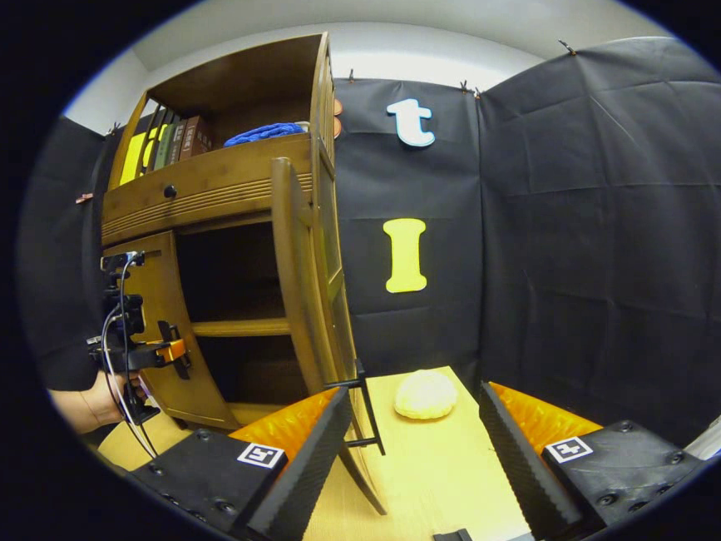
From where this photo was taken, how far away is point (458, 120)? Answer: 13.5 in
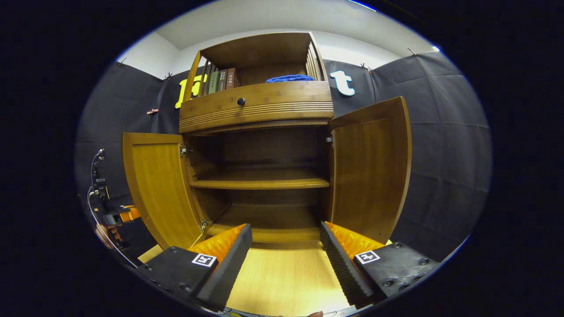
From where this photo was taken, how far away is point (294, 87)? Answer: 5.1 in
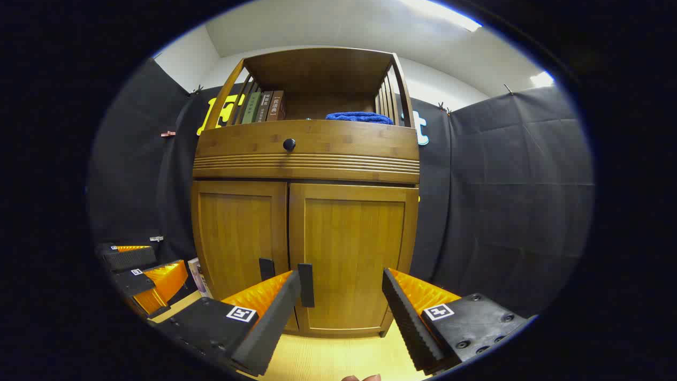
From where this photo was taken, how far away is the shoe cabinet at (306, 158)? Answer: 13.1 in
